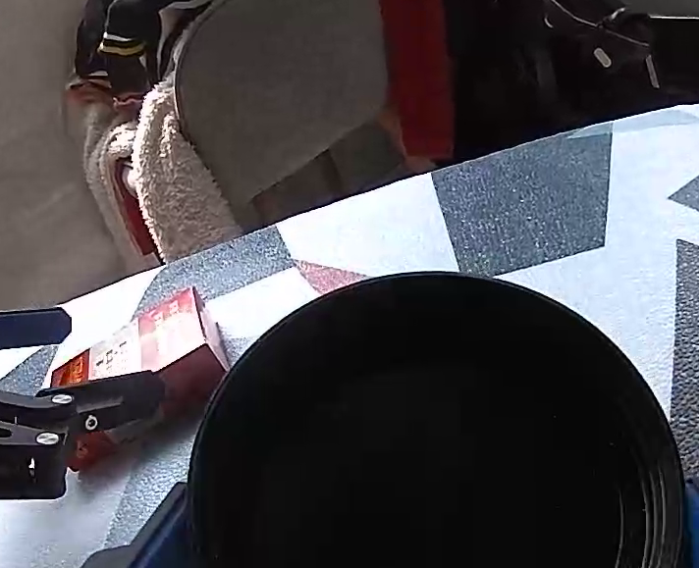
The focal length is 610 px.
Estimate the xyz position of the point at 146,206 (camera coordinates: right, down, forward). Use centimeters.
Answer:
(-23.2, -8.9, 65.8)

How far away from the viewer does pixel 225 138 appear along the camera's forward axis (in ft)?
2.157

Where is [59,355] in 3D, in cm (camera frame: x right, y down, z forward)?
(-18.1, 4.1, 34.2)

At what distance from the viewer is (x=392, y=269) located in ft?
0.898

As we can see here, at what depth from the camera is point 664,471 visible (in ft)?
0.328

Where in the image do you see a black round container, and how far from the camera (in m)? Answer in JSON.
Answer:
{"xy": [436, 511], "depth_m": 0.123}

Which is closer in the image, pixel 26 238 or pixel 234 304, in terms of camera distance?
pixel 234 304

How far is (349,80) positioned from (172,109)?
9.18 inches

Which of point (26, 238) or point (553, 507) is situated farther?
point (26, 238)

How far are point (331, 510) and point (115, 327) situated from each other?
9.94 inches

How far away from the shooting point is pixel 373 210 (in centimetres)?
32.5

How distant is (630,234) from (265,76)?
0.531 meters

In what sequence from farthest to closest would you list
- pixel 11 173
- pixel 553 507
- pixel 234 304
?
pixel 11 173 > pixel 234 304 > pixel 553 507

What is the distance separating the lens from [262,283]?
0.309m

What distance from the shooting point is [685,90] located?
2.310 feet

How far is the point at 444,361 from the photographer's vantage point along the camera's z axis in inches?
5.25

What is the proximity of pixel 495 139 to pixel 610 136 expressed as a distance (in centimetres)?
66.0

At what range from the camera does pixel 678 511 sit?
9.4 centimetres
